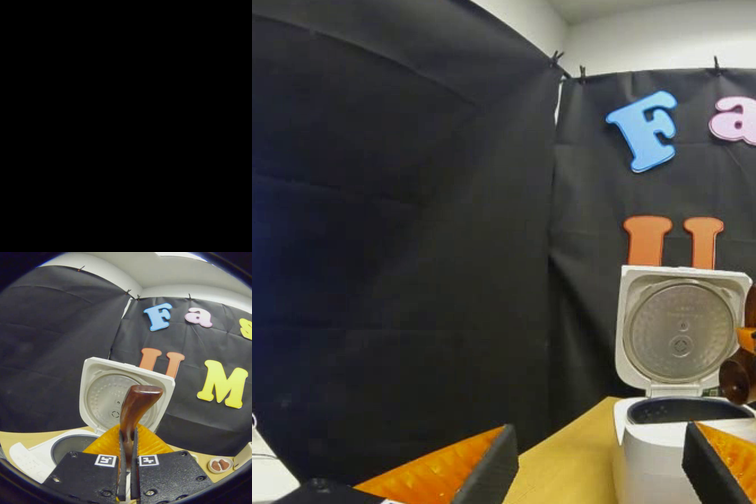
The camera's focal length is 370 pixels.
If I'm looking through this camera, how far away is the point at (588, 152)?
Answer:
About 123.3cm.
If I'm looking through this camera, how far away is the point at (346, 322)?
Answer:
About 74.9cm.
If I'm looking through this camera, how far away is the point at (697, 267)?
Answer:
About 97.3cm.
If I'm looking through this camera, how far away is the point at (731, 273)?
Answer:
About 49.2cm.
If I'm looking through this camera, how far away is the point at (660, 440)?
Answer:
About 28.4cm.
If I'm looking through this camera, how far away is the point at (747, 235)?
Answer:
About 91.2cm.
